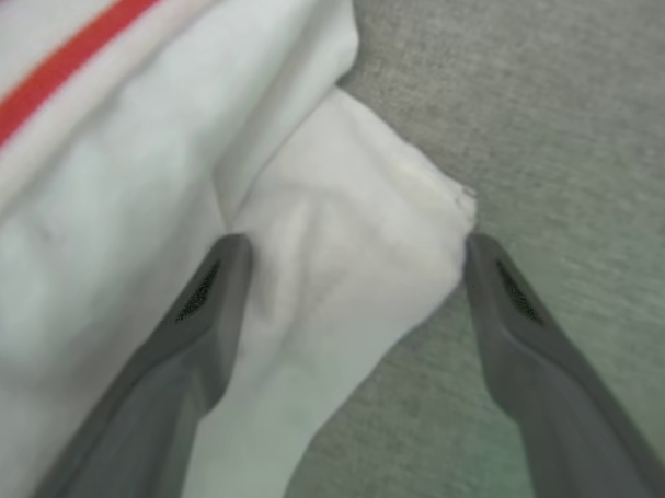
measured depth of pixel 447,187: 10 centimeters.
pixel 259,173 z distance from camera: 10 centimeters.
3D dist pixel 211,10 to pixel 202,243: 4 centimeters.
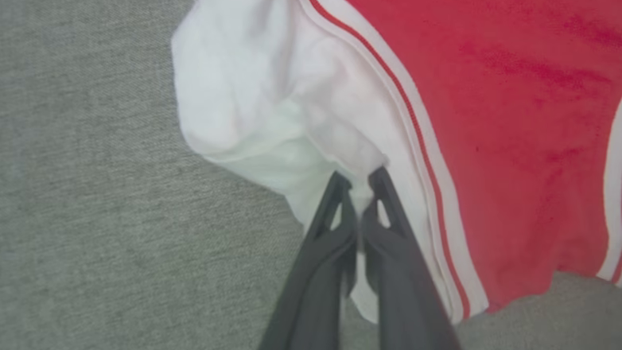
measured depth of pixel 478,337: 15 centimeters.
pixel 242,338 z distance from camera: 15 centimeters.
3D dist pixel 242,338 to pixel 494,297: 9 centimeters.
